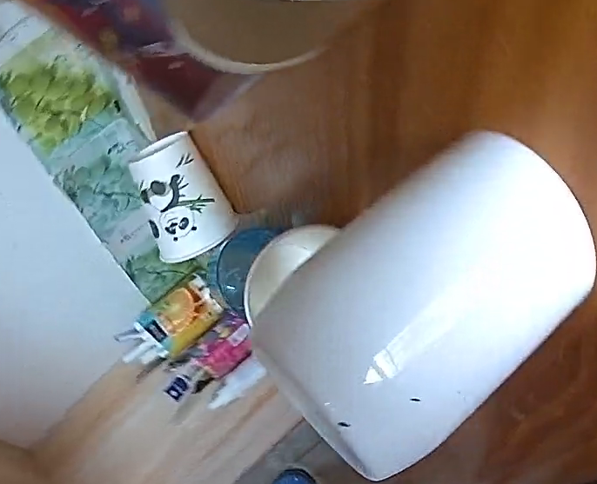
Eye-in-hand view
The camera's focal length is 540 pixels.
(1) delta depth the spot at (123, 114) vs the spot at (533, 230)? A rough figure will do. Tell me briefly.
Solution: The gap is 17 in.
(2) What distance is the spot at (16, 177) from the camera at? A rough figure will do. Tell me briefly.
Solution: Roughly 21 in.
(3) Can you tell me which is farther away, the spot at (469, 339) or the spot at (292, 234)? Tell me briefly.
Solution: That's the spot at (292, 234).
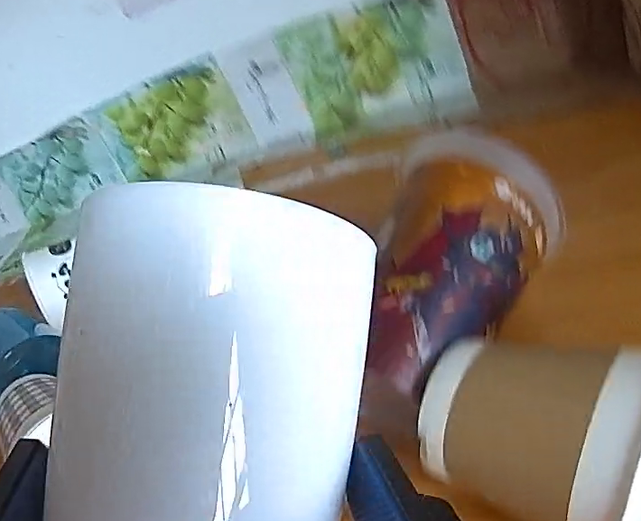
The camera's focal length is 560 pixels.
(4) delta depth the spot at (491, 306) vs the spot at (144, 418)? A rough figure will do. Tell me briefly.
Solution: The gap is 5 in.
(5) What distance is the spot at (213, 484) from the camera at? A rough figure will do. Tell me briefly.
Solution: Roughly 3 in.
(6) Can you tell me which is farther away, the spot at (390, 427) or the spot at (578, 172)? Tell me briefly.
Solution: That's the spot at (578, 172).
